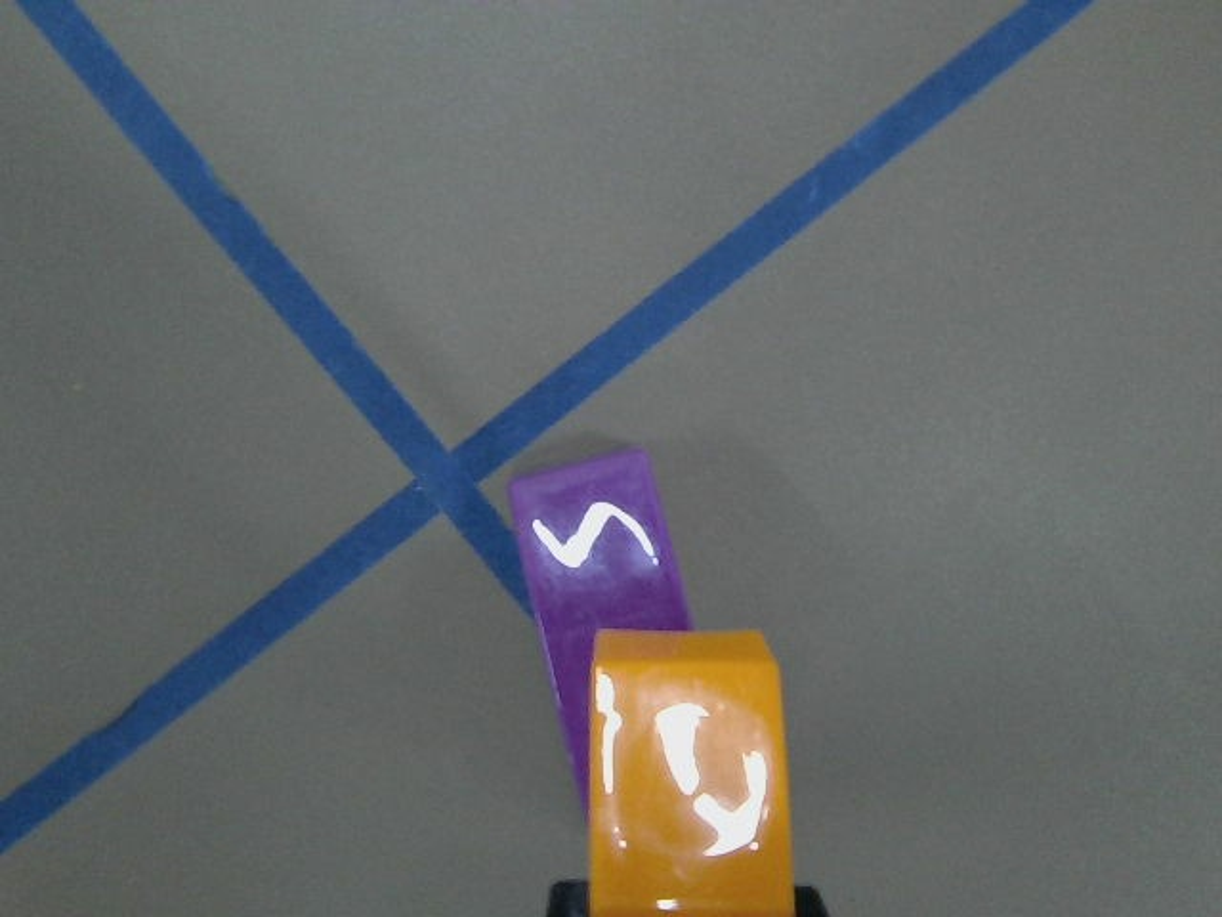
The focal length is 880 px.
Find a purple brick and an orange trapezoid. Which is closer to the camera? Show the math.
Purple brick: at (594, 562), depth: about 18.4 cm
Orange trapezoid: at (686, 765), depth: about 14.2 cm
Depths: 14.2 < 18.4
Answer: orange trapezoid
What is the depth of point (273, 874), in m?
0.21
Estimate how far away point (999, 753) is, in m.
0.22
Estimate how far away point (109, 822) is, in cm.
20.9
